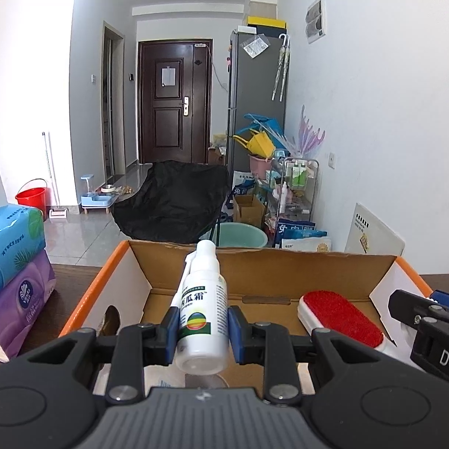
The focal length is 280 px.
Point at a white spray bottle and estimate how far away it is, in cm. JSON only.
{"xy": [203, 344], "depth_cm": 12.1}
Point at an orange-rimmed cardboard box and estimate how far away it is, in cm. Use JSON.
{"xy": [137, 282], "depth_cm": 29.3}
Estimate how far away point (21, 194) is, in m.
2.272
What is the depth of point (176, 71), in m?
3.724
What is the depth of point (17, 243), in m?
0.231
